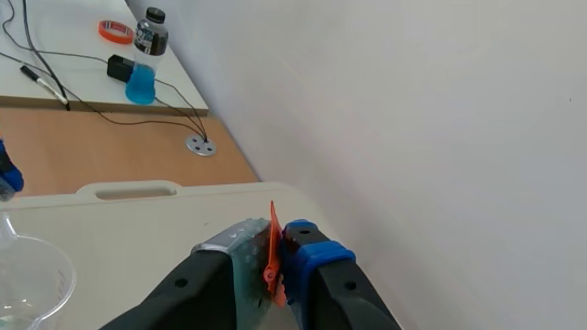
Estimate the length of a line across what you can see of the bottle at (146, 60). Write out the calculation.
Physical size ≈ 22.2 cm
Opposite edges: (138, 102), (157, 8)
Apparent size = √((157 - 138)² + (102 - 8)²) = 96 px
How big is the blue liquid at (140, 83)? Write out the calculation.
Physical size ≈ 9.0 cm
Opposite edges: (140, 65), (140, 104)
Apparent size = 104 - 65 = 39 px
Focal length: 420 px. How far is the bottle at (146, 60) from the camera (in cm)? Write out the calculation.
Depth = focal length · physical size / apparent size = 420 · 22.2 / 96 = 97.1 cm
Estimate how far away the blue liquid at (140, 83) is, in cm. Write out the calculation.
Depth = focal length · physical size / apparent size = 420 · 9.0 / 39 = 96.9 cm
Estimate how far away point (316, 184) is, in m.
0.891
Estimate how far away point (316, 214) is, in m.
0.673
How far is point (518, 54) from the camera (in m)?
0.558
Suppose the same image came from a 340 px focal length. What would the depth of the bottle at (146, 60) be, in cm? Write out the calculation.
Depth = focal length · physical size / apparent size = 340 · 22.2 / 96 = 78.6 cm
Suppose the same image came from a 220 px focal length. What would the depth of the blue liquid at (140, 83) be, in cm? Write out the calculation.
Depth = focal length · physical size / apparent size = 220 · 9.0 / 39 = 50.8 cm
